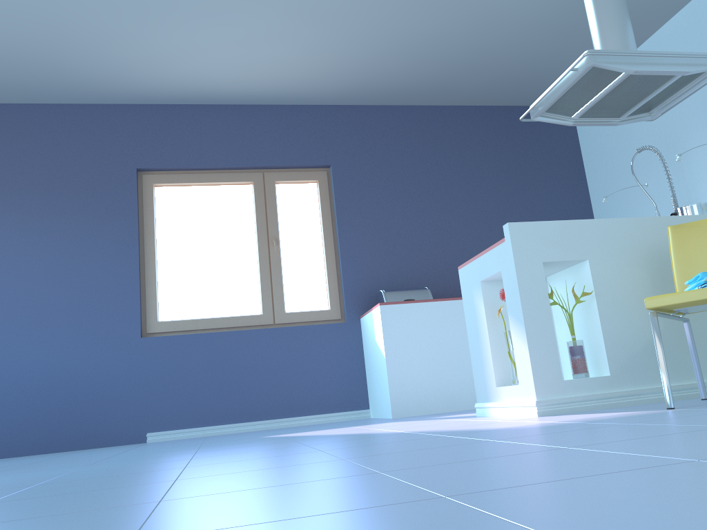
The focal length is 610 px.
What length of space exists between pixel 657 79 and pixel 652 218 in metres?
0.85

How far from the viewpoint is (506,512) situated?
2.17 ft

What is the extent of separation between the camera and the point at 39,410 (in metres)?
4.04

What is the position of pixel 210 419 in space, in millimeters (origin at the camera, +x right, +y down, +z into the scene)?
(-988, 1070, 4245)

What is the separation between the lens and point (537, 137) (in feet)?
17.5

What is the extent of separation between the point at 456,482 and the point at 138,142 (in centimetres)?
427

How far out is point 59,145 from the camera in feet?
14.7

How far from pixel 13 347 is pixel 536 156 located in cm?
430

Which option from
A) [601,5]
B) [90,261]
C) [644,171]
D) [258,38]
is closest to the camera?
[601,5]

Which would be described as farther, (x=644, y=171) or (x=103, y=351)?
(x=644, y=171)

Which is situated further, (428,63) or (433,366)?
(428,63)

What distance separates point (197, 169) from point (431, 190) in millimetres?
1856

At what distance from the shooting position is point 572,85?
3159mm

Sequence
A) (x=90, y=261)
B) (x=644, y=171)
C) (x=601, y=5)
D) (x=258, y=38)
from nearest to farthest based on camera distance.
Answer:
1. (x=601, y=5)
2. (x=258, y=38)
3. (x=90, y=261)
4. (x=644, y=171)

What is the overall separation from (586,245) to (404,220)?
235 cm

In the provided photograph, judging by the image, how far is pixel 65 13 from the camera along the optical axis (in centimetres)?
357

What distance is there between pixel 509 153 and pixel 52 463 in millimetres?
4100

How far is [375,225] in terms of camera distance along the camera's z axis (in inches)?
190

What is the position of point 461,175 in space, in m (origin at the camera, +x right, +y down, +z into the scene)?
(0.90, -0.74, 5.09)

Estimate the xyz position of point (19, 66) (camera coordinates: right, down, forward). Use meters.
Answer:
(-2.20, -1.31, 4.04)

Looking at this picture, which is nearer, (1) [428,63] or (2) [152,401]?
(2) [152,401]

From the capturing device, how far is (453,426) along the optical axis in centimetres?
237

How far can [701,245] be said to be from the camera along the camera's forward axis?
2.38 meters
